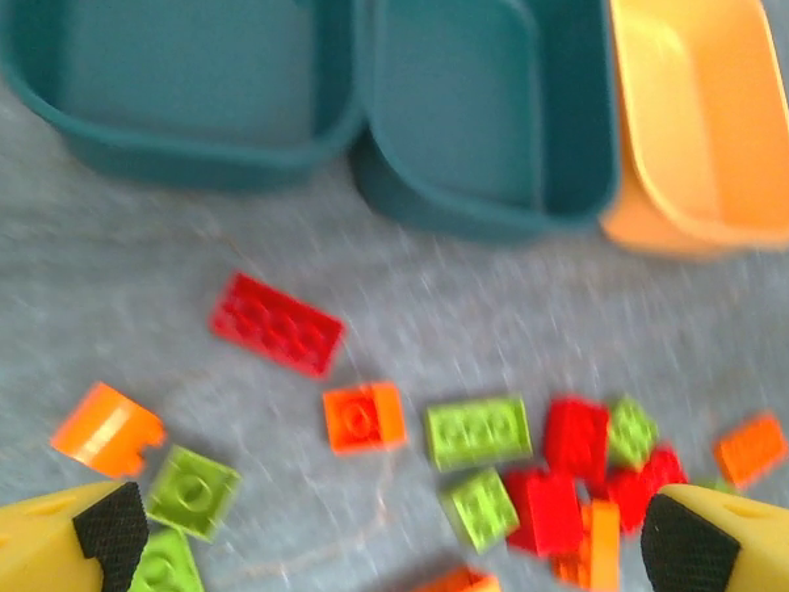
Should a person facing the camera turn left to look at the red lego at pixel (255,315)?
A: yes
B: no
B
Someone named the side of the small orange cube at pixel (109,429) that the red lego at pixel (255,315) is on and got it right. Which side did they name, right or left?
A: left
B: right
B
